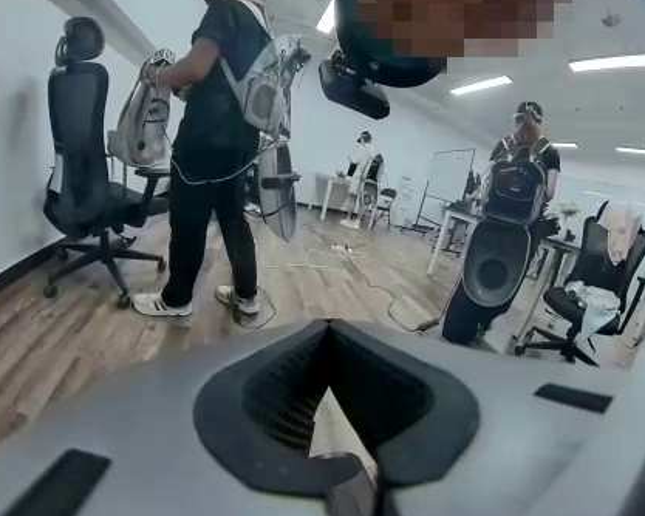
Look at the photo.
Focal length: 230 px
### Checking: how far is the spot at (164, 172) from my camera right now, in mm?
Around 936 mm

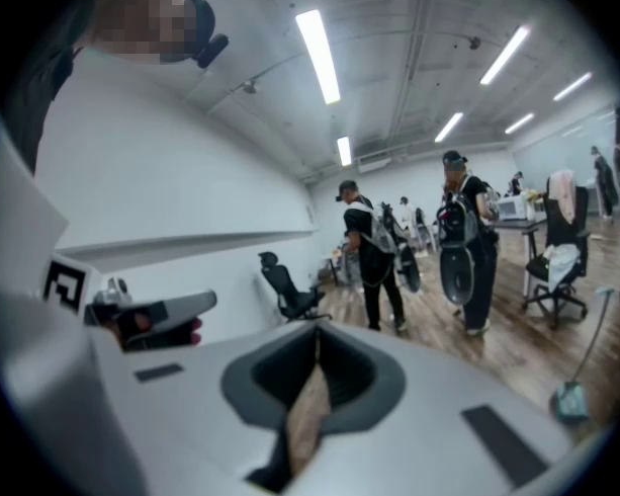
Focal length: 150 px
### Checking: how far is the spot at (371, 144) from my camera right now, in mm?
Around 3758 mm

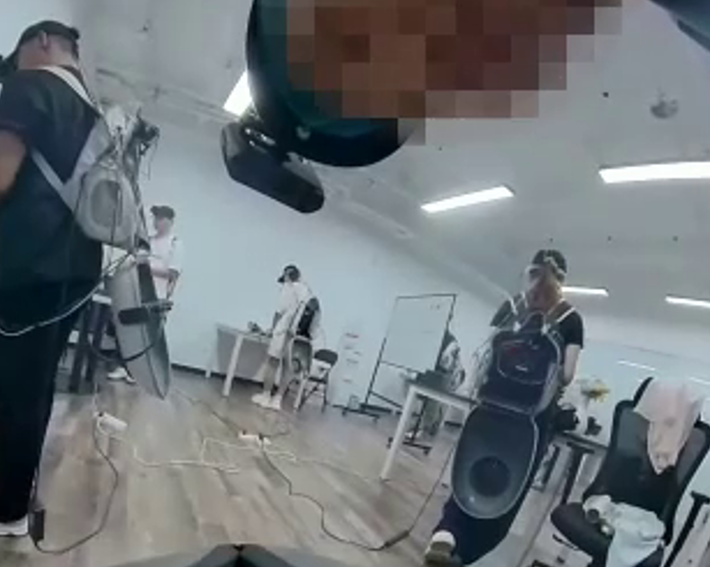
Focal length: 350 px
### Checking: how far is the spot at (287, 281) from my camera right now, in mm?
Around 3838 mm

